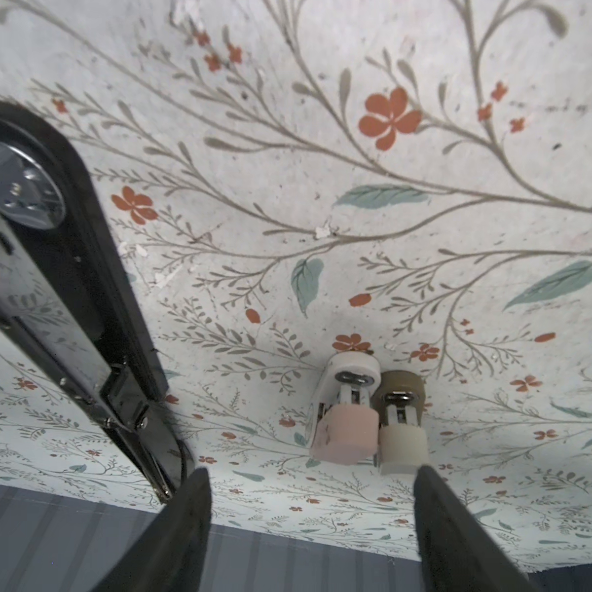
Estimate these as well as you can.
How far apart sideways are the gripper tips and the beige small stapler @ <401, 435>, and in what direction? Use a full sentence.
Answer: To line the gripper up with the beige small stapler @ <401, 435>, it needs to move 4.2 cm to the right.
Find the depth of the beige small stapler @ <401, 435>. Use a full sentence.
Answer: The distance between the lens and the beige small stapler @ <401, 435> is 15.1 cm.
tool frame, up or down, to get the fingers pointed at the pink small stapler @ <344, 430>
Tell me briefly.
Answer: Move the gripper down.
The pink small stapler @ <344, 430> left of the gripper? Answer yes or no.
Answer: no
